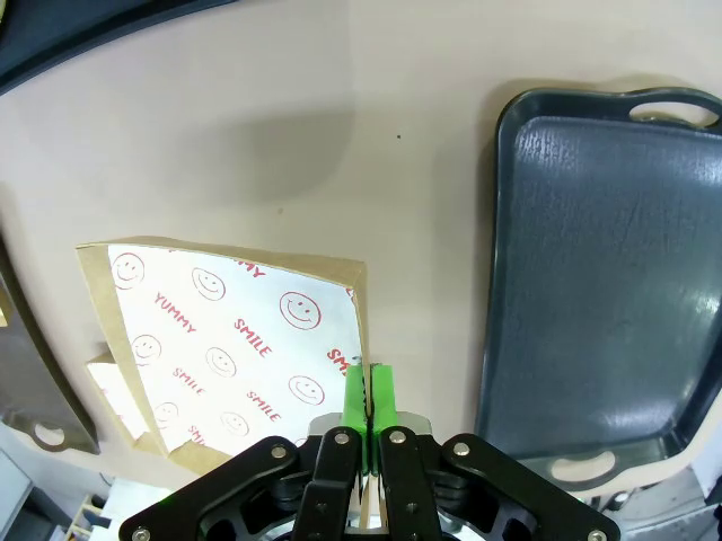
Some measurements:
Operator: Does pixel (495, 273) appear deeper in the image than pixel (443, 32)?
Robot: yes
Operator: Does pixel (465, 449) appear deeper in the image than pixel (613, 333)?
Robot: no
